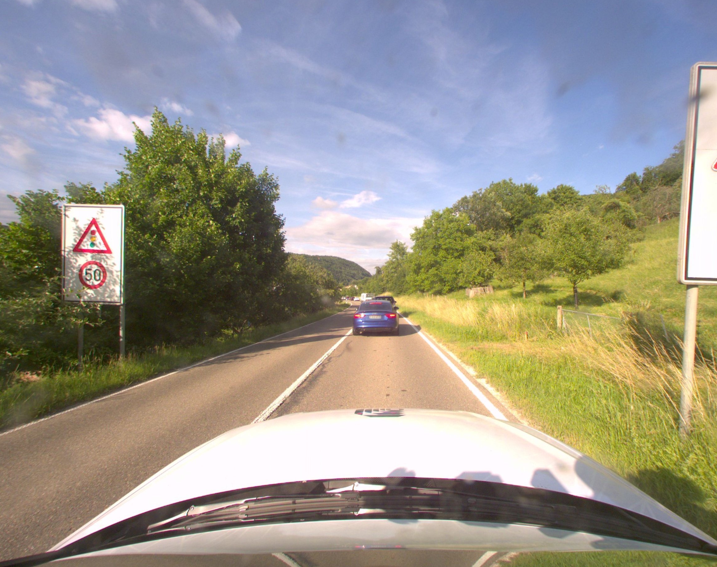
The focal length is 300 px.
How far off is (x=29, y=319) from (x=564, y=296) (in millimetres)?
25310

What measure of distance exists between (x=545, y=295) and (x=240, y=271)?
22.0 meters

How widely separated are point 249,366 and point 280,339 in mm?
4551

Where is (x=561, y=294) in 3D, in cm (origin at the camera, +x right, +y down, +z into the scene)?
(1471, 81, 2086)

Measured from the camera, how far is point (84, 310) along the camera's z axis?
32.6 feet

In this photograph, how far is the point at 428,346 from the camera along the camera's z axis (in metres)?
8.80

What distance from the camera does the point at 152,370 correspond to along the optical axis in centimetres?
628

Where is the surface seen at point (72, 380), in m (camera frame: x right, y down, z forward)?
(-10.32, 3.49, 11.41)

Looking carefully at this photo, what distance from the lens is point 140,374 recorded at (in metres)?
6.21

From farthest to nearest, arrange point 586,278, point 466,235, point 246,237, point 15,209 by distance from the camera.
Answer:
point 466,235, point 246,237, point 586,278, point 15,209

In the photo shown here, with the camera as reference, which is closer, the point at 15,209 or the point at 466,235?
the point at 15,209

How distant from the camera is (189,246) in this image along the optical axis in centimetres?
983

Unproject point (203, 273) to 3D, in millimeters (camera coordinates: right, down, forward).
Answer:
(-4671, -298, 9451)

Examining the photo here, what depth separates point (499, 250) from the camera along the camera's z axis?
46.3 m

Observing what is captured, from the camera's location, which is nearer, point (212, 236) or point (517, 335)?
point (517, 335)

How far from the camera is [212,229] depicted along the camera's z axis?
1108 centimetres

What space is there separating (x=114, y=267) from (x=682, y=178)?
894 centimetres

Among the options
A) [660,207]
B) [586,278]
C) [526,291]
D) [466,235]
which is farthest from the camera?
[466,235]

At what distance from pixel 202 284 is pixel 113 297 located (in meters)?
4.21

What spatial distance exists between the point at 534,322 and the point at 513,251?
13519 millimetres

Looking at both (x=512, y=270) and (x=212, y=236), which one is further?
(x=512, y=270)

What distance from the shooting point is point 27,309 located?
206 inches

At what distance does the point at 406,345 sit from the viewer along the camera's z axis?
9.00 metres
